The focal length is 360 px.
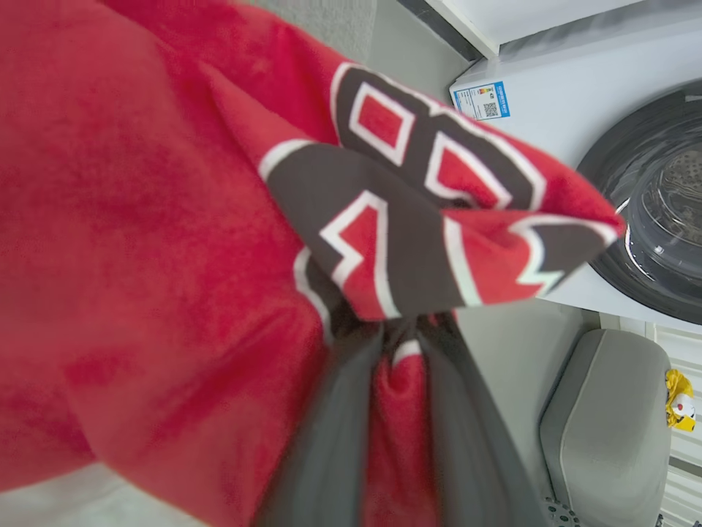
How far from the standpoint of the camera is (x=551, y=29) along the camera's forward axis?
0.620 m

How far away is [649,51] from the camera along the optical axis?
419 mm

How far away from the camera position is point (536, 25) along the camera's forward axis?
24.79 inches

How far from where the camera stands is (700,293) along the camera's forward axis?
0.593m

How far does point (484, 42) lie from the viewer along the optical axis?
2.256 feet

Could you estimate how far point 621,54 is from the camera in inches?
17.24

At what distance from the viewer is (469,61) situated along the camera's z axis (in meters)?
0.754

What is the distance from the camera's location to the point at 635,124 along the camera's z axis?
45.8cm

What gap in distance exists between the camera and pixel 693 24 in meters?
0.413
